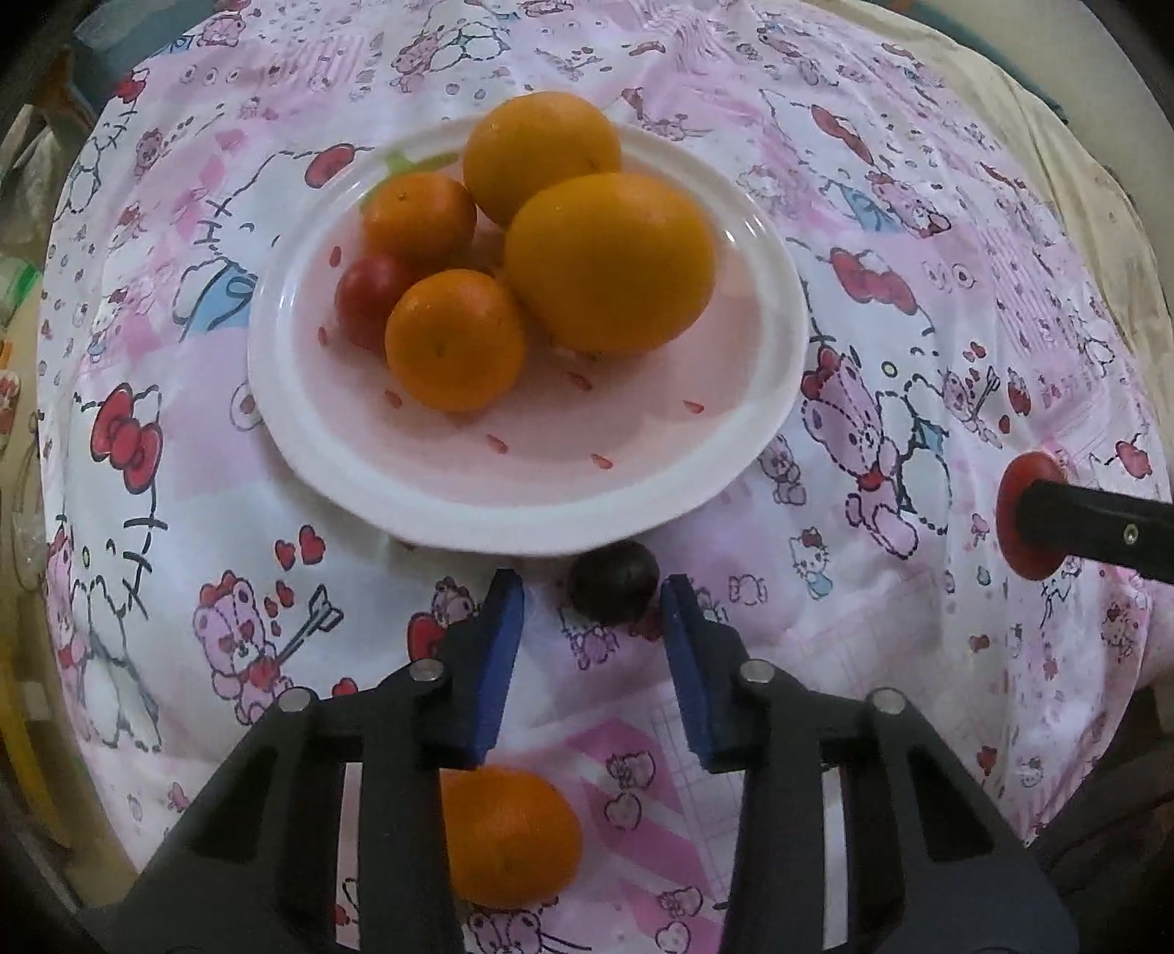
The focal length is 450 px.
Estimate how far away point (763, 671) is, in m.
0.076
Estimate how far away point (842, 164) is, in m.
0.205
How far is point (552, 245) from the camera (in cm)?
11.0
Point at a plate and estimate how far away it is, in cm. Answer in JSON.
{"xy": [588, 455], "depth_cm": 13.8}
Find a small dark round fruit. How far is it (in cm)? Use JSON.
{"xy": [613, 584], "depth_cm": 12.0}
